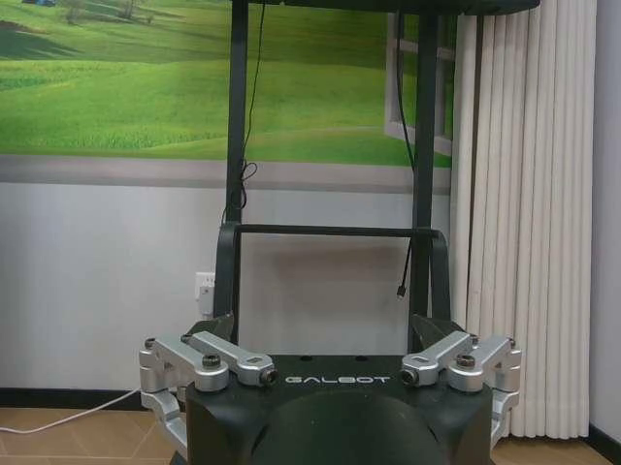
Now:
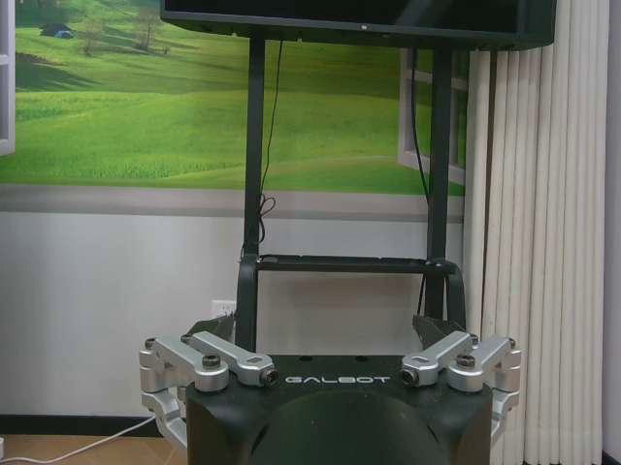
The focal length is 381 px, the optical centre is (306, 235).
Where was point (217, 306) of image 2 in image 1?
[201, 278]
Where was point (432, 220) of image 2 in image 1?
[417, 190]
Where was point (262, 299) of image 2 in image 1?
[246, 272]
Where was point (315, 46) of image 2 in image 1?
[301, 15]
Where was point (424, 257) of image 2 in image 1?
[409, 226]
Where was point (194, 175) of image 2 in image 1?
[178, 146]
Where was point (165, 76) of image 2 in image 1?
[149, 45]
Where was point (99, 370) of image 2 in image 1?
[81, 343]
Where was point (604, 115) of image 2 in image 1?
[592, 82]
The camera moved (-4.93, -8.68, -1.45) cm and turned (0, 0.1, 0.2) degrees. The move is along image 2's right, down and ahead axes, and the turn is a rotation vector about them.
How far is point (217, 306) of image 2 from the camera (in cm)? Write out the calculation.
Match in image 1: (201, 278)
Lens distortion: small
Without the rotation = (201, 278) rotated by (0, -0.1, -0.2) degrees = (200, 278)
Parallax in y = 278 - 306 = -28 px
Pixels from centre = 278 - 235 = 43 px
Depth = (focal length × move down - pixels from centre × move ahead) / parallax = (381 × (-8.68) - 43 × (-1.45)) / (-28) = (-3307.08 - (-62.35)) / (-28) = -3244.73 / (-28) = 115.9 cm
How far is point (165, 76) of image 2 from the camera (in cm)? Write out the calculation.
Match in image 1: (149, 45)
Lens distortion: small
Without the rotation = (149, 45) rotated by (0, -0.1, -0.2) degrees = (148, 45)
Parallax in y = 45 - 76 = -31 px
Pixels from centre = 45 - 235 = -190 px
Depth = (focal length × move down - pixels from centre × move ahead) / parallax = (381 × (-8.68) - (-190) × (-1.45)) / (-31) = (-3307.08 - 275.5) / (-31) = -3582.58 / (-31) = 115.6 cm
